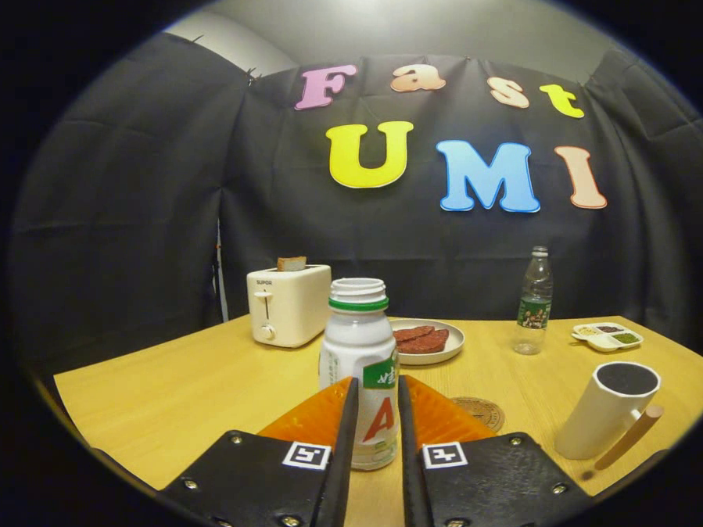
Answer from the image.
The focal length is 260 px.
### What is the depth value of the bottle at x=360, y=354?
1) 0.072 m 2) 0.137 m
2) 0.137 m

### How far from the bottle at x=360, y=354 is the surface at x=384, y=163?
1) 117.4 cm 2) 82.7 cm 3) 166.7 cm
2) 82.7 cm

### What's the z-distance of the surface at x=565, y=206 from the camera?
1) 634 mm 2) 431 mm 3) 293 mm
1) 634 mm

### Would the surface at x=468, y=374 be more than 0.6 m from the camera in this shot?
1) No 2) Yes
1) No

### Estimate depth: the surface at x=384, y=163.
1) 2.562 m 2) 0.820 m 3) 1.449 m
2) 0.820 m

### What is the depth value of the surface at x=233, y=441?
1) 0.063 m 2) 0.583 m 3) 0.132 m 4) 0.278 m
1) 0.063 m

